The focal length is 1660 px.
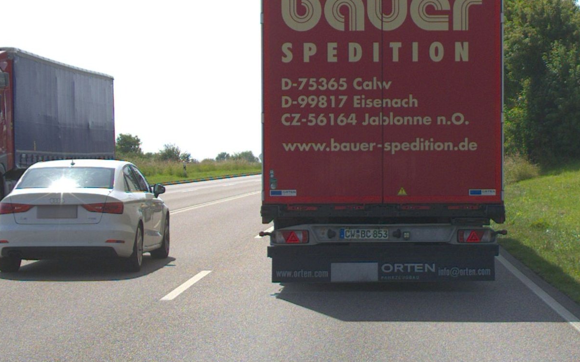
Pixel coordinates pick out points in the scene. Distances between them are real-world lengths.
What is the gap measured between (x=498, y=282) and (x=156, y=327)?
14.1 ft

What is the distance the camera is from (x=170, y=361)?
11807 millimetres

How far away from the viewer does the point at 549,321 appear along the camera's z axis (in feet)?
47.5

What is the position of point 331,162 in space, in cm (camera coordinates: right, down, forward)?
(43, -18, 1696)

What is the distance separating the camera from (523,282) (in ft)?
61.3

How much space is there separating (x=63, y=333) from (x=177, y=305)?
2.63 m

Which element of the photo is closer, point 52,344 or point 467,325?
point 52,344

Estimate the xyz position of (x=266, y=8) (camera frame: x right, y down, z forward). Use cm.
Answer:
(-24, -176, 1699)

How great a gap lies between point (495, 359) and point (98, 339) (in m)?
3.25

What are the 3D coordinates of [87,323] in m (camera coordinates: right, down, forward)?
(-1.77, 1.23, 14.52)

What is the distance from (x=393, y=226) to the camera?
19.2 metres

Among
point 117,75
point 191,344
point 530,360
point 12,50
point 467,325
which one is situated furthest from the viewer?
point 117,75

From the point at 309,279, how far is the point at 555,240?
10168 millimetres

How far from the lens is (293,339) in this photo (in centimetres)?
1316

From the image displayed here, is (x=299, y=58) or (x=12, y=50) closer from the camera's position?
(x=299, y=58)

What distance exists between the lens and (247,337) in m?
13.3

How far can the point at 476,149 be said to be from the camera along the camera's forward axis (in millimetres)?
16878

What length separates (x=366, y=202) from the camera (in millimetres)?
16947

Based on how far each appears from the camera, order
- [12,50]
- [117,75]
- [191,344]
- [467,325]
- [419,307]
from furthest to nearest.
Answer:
[117,75] → [12,50] → [419,307] → [467,325] → [191,344]

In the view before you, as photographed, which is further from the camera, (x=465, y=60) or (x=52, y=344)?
(x=465, y=60)

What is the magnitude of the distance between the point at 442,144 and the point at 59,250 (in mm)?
4632

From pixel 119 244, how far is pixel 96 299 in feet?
6.84

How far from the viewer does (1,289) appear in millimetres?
17978
